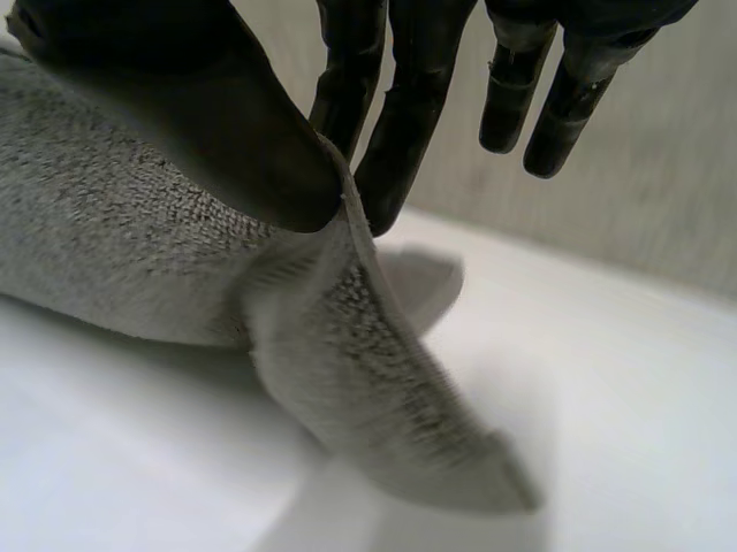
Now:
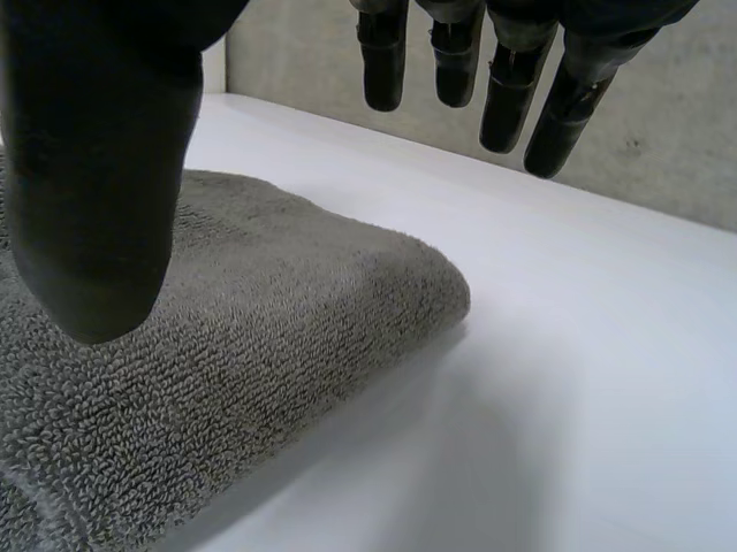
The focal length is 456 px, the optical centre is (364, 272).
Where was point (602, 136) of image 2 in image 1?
[452, 167]
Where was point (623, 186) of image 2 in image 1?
[474, 215]
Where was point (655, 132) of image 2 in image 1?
[496, 164]
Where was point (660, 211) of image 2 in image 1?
[507, 237]
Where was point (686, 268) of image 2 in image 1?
[516, 291]
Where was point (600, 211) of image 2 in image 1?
[449, 238]
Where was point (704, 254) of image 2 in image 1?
[536, 277]
